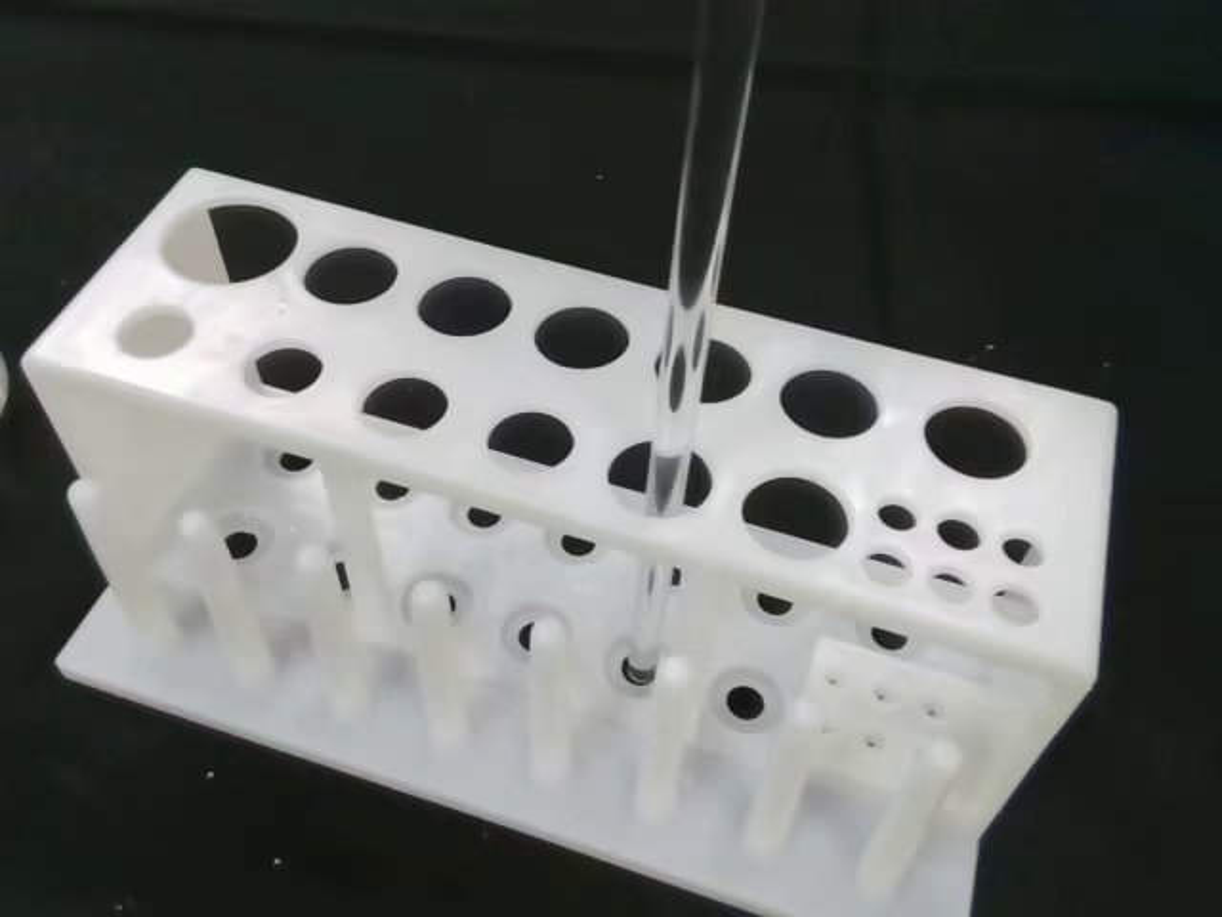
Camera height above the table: 275mm
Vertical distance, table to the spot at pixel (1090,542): 89mm
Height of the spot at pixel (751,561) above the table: 89mm
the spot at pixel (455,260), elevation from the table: 87mm
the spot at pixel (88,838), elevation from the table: 0mm
